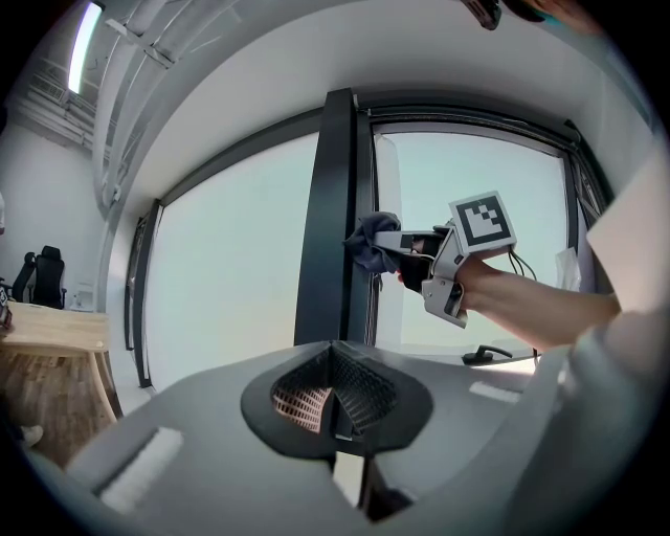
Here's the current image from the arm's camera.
Question: Next, the distance between the cloth located at x=370, y=239 and the spot at x=389, y=297.
[1] 0.293 m
[2] 0.203 m
Answer: [1] 0.293 m

Question: Checking: how far is the cloth located at x=370, y=239 from my camera right now?
[1] 0.078 m
[2] 0.139 m
[3] 0.250 m
[4] 0.449 m
Answer: [3] 0.250 m

Question: How far into the scene is the spot at x=338, y=377, counting from the camera?
[1] 0.095 m
[2] 0.045 m
[3] 0.200 m
[4] 0.021 m
Answer: [1] 0.095 m

Question: Based on this photo, what's the distance between the spot at x=236, y=358 and the spot at x=205, y=163?
[1] 0.482 m
[2] 0.975 m
Answer: [2] 0.975 m

Question: depth from camera for the spot at x=236, y=358
[1] 0.288 m
[2] 1.053 m
[3] 0.551 m
Answer: [3] 0.551 m

Question: Who is nearer to the camera, the spot at x=369, y=202 or the spot at x=205, y=163?
[1] the spot at x=205, y=163
[2] the spot at x=369, y=202
Answer: [2] the spot at x=369, y=202

